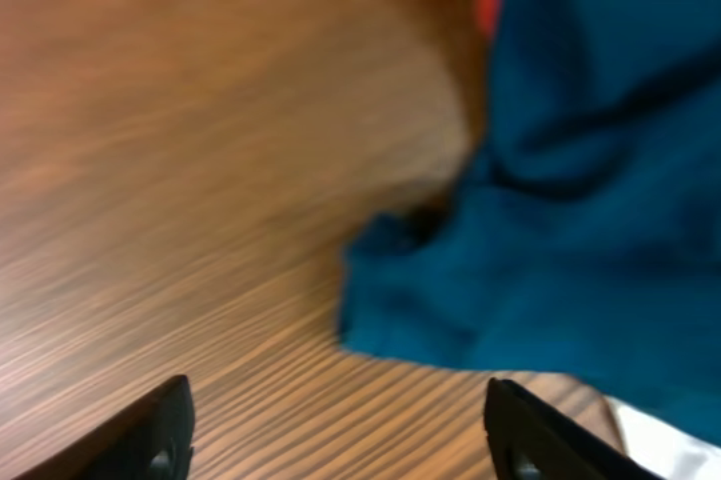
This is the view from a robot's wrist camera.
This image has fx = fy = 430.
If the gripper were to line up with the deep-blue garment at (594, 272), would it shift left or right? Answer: right
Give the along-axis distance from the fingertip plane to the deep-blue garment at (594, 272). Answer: around 0.130 m
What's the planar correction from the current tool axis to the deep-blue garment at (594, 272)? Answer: right: 0.130 m, down: 0.040 m
